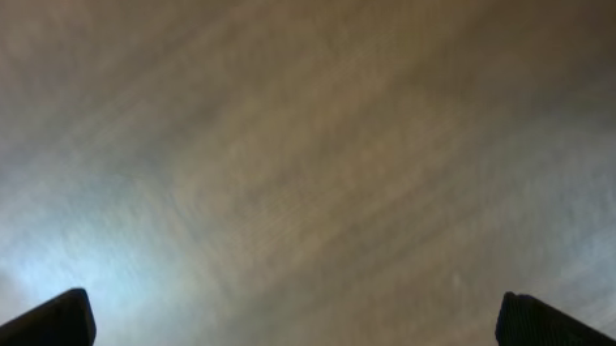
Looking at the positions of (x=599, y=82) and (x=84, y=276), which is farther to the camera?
(x=84, y=276)

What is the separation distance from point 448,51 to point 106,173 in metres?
0.212

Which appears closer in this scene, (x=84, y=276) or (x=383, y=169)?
(x=383, y=169)

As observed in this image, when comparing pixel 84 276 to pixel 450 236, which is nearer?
pixel 450 236

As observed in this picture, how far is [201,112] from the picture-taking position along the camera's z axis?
247mm

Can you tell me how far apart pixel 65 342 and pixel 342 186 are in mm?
175

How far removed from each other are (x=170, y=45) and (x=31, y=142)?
10.8cm

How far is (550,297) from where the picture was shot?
0.782 ft

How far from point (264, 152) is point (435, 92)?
10.2 centimetres

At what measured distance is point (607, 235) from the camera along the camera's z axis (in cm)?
23.2

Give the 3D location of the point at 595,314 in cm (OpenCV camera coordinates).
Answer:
(16.0, 7.8, 23.7)

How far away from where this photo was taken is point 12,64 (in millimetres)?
256

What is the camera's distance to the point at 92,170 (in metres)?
0.258

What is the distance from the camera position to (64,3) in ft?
0.816

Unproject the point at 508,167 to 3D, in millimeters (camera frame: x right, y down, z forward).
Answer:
(111, -3, 233)

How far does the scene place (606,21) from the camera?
220 mm

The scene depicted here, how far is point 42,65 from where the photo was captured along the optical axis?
0.833ft

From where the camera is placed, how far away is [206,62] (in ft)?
0.800

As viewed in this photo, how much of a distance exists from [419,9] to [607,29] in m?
0.099

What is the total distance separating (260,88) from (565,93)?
0.168m

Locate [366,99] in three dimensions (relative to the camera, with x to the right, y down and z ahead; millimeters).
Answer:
(33, -41, 237)
